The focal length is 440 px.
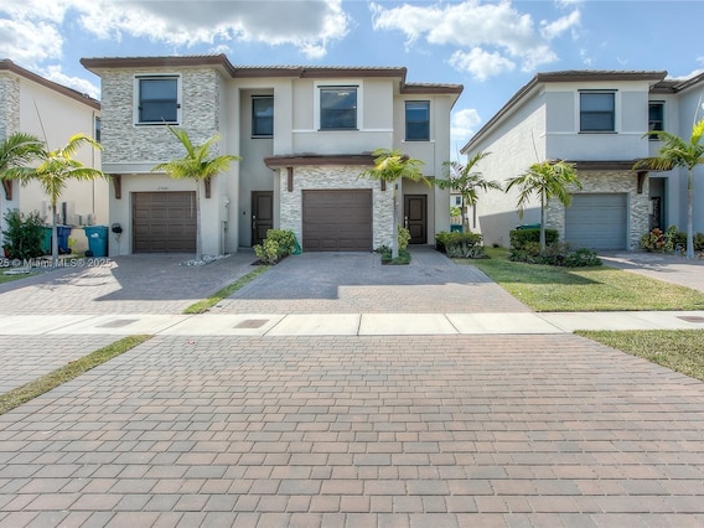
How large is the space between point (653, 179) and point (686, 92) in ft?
12.7

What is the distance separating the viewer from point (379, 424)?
3.98 m

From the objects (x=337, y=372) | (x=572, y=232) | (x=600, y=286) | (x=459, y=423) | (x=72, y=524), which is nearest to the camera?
(x=72, y=524)

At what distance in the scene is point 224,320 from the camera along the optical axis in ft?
27.2

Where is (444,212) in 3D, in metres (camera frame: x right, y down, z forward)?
(4.27, -2.38, 20.51)

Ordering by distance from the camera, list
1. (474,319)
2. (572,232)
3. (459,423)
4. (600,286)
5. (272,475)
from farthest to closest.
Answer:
1. (572,232)
2. (600,286)
3. (474,319)
4. (459,423)
5. (272,475)

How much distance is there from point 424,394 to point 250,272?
9760 mm

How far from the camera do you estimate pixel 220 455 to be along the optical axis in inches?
136

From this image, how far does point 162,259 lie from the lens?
16.2 meters

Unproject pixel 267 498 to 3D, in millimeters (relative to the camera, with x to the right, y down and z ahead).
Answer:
(-561, 1550, 2917)

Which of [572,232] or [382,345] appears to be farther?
[572,232]

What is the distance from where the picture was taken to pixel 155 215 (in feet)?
57.7

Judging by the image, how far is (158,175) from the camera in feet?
56.8

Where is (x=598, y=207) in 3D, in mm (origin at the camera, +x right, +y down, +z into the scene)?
(10172, -2333, 18356)

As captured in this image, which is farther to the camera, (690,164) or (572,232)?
(572,232)

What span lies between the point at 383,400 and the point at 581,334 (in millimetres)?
4163

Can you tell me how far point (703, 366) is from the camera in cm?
534

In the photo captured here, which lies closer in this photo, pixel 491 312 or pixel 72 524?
pixel 72 524

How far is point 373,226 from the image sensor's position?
55.2ft

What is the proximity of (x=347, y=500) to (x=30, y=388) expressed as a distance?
3.95m

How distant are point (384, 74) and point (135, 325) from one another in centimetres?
1348

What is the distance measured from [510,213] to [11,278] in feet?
65.1

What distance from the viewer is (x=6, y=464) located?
3.35m
